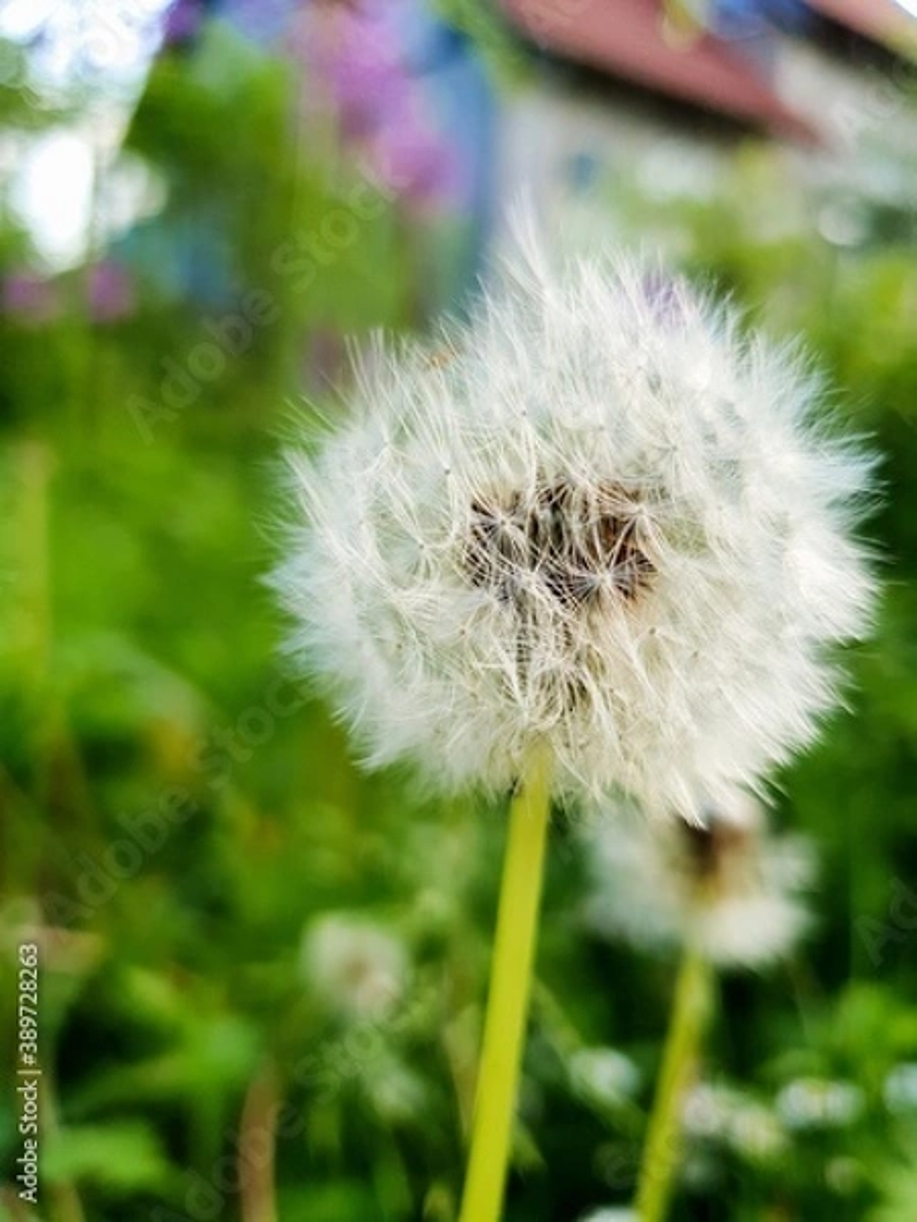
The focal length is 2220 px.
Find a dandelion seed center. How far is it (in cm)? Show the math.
Pixel: (559, 544)
Edge pixels: (467, 540), (642, 548)
Size in the image = √((642 − 467)² + (548 − 540)²) = 175 px
True size ≈ 1.4 cm
Distance = focal length × true size / size in the image = 2220 × 1.4 / 175 = 17.8 cm
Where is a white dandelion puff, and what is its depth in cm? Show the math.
Pixel: (581, 544)
Edge pixels: (292, 544), (854, 544)
Size in the image = 854 − 292 = 562 px
True size ≈ 4.5 cm
Distance = focal length × true size / size in the image = 2220 × 4.5 / 562 = 17.8 cm
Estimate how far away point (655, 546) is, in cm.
17.5
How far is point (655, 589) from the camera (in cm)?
17.6
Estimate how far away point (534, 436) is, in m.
0.176
